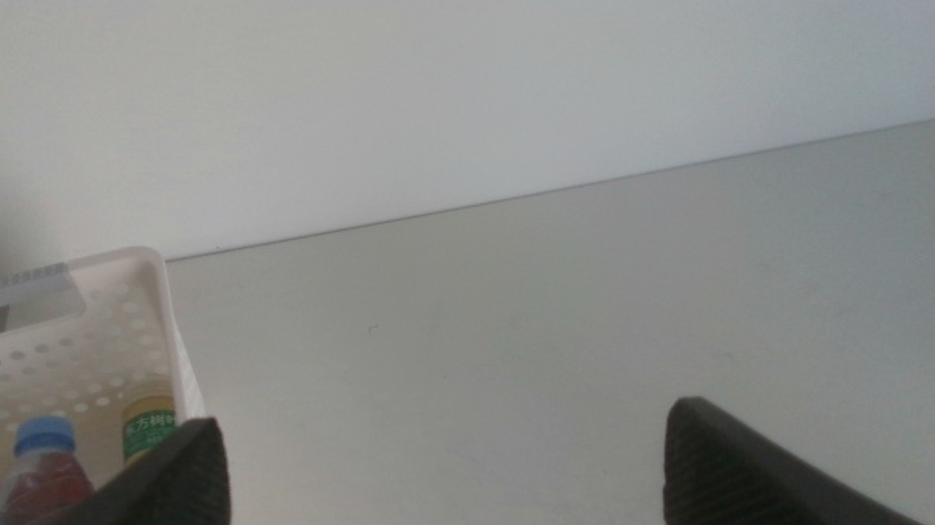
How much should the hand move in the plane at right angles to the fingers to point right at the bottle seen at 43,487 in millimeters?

219 to the left, 182 down

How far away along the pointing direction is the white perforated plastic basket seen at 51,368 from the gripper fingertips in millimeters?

322

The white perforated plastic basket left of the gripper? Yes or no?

Yes.

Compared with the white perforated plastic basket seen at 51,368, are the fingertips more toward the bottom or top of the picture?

Bottom.

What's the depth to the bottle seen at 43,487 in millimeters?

403

